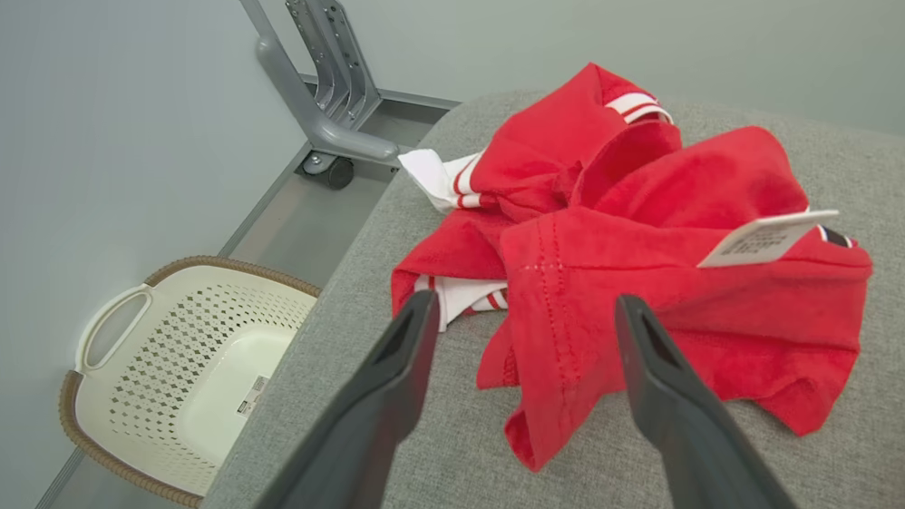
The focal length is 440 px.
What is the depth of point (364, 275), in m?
0.24
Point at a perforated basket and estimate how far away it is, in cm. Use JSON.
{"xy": [197, 381], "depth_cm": 58.7}
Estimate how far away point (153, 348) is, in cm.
54.5
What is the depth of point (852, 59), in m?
0.47
